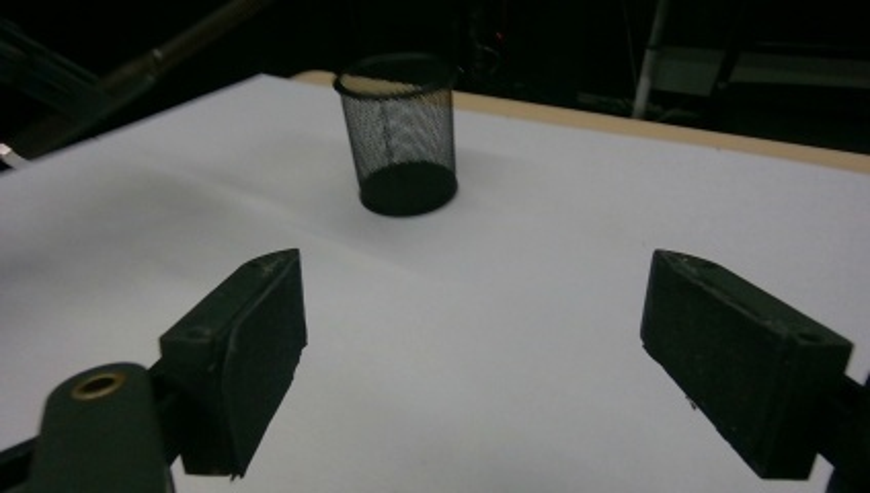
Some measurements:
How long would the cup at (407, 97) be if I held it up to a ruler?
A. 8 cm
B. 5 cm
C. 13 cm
C. 13 cm
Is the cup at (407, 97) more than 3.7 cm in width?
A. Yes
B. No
A. Yes
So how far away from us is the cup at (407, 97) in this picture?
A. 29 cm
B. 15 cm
A. 29 cm
